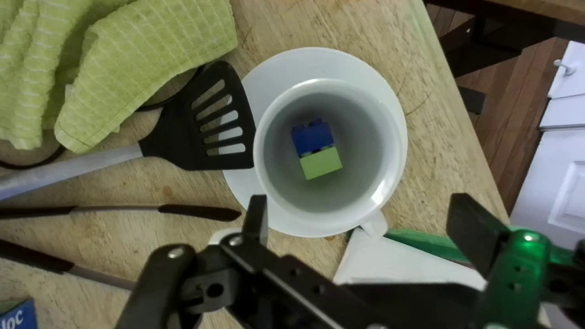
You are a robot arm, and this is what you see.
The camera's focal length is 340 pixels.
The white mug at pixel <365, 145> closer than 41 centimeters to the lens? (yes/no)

yes

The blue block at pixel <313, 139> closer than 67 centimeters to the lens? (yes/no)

yes

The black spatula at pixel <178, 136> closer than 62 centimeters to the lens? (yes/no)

yes

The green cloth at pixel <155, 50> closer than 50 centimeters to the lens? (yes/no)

yes

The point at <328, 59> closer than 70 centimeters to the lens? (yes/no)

yes

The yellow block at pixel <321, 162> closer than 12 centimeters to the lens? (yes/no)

no

